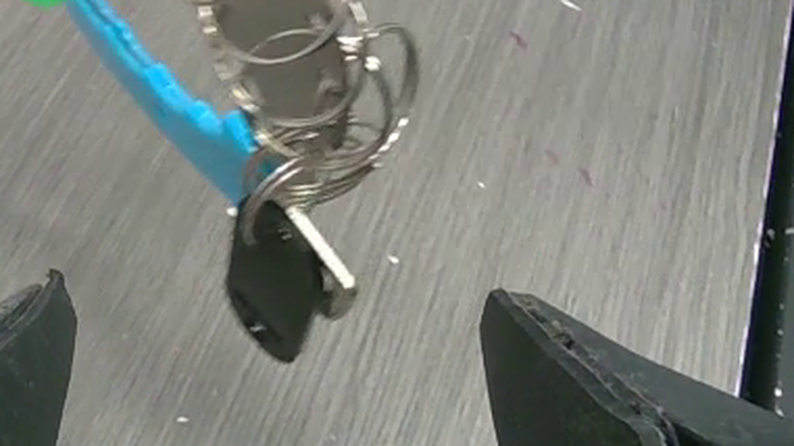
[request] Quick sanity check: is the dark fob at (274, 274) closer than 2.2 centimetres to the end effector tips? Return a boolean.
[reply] True
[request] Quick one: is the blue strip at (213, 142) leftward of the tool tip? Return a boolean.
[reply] True
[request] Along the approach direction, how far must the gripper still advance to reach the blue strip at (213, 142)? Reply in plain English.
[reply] The blue strip at (213, 142) lies ahead of the gripper tips, along the gripper axis, by 5 centimetres.
